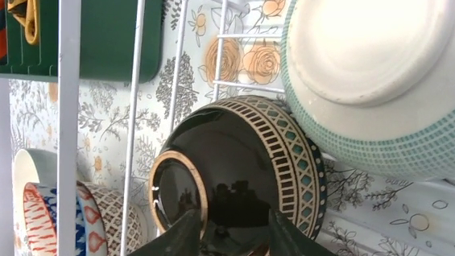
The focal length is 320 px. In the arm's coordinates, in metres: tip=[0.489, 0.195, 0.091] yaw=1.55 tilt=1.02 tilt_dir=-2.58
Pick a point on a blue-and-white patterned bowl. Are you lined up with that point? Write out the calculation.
Blue-and-white patterned bowl: pixel (423, 125)
Spot straight below the gripper: (234, 216)
Offset right in the picture ≈ 0.076 m
Offset up in the picture ≈ 0.039 m
Picture right, in the arm's axes = (cos(yaw), sin(yaw)) = (cos(1.55), sin(1.55)) = (0.021, 1.000)
Picture up, in the arm's axes = (-sin(yaw), cos(yaw)) = (-1.000, 0.021)
Move = offset right × picture right + offset up × picture up = 0.076 × (0.021, 1.000) + 0.039 × (-1.000, 0.021) = (-0.037, 0.077) m
Target = tip + move = (0.489, 0.195) + (-0.037, 0.077) = (0.452, 0.272) m
Length of the move = √((-0.037)² + 0.077²) = 0.085 m
Lined up (within 0.02 m)? 0.085 ≥ 0.02, so no
